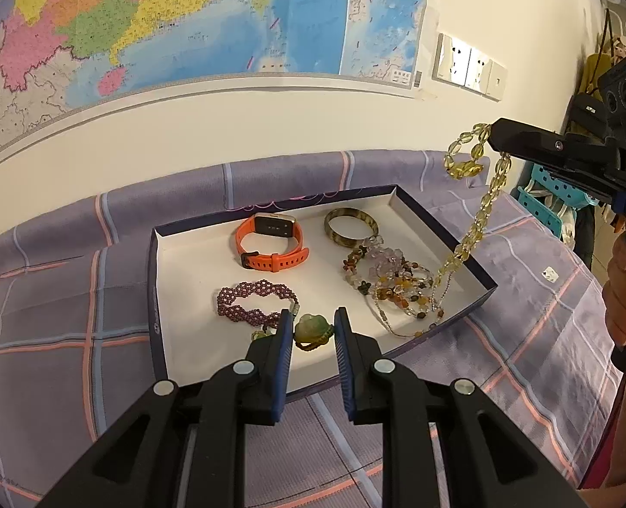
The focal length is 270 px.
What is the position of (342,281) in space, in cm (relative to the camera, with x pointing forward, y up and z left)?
(24.4, -2.5, -2.7)

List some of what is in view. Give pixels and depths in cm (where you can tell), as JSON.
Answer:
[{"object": "purple woven bracelet", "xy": [254, 305]}, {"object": "purple checked cloth", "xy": [65, 307]}, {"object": "orange watch", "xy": [271, 245], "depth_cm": 26.6}, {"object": "yellow bead necklace", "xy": [474, 226]}, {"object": "shallow box", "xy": [439, 226], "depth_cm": 28.1}, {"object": "green pendant", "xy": [310, 327], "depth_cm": 12.3}]

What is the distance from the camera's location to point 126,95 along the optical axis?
0.196 metres

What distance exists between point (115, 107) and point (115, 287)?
19.7 centimetres

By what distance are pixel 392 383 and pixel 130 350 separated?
200 mm

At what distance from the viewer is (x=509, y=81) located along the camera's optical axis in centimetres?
39.0

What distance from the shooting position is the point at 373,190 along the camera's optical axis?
0.320 metres

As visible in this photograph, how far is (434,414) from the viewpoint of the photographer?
6.5 centimetres

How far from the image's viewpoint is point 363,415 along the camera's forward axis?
6.6 centimetres

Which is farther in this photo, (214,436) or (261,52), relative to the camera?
(261,52)

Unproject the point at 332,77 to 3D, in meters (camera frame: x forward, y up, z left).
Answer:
(0.286, 0.227, -0.026)

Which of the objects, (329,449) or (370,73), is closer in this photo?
(329,449)

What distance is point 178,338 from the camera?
0.182 metres

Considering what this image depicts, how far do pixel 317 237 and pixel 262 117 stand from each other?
16.4 centimetres

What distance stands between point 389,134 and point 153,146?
1.127 ft

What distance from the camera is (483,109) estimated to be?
1.377 ft

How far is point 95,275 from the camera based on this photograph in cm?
20.4

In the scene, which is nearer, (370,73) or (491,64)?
(370,73)
